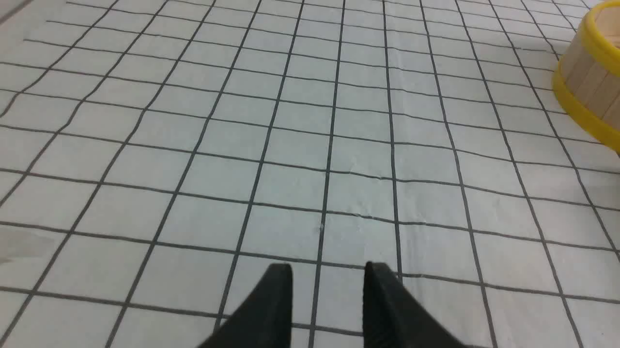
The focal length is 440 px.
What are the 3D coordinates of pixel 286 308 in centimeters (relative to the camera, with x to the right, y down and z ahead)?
(-0.6, 3.0, 10.1)

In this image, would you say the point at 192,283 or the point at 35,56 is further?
the point at 35,56

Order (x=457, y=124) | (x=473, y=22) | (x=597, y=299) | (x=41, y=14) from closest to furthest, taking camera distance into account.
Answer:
(x=597, y=299) → (x=457, y=124) → (x=41, y=14) → (x=473, y=22)

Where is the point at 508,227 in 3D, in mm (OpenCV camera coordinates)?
(130, 32, 291)

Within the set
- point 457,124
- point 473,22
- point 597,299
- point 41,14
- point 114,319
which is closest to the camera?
point 114,319

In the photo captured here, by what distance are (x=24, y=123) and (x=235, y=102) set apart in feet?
0.500

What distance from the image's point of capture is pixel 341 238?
0.891 feet

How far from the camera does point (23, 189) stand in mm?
275

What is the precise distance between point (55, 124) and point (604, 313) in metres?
0.380

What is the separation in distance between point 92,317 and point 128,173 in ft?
0.336

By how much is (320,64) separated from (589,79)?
0.762 feet

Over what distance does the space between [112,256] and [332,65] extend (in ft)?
0.856

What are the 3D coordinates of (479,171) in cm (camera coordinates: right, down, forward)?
(12.5, -0.6, 32.8)

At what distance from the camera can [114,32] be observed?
1.365ft

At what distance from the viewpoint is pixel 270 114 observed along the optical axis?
0.351 metres

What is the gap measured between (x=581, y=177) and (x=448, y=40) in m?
0.210

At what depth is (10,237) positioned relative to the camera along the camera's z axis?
0.822 ft

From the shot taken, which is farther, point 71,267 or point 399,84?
point 399,84

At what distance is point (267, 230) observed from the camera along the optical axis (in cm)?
27.0

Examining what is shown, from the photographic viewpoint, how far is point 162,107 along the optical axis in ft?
1.129

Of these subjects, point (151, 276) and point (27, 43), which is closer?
point (151, 276)

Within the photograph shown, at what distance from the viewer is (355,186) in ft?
0.997

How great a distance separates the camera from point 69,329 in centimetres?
21.7
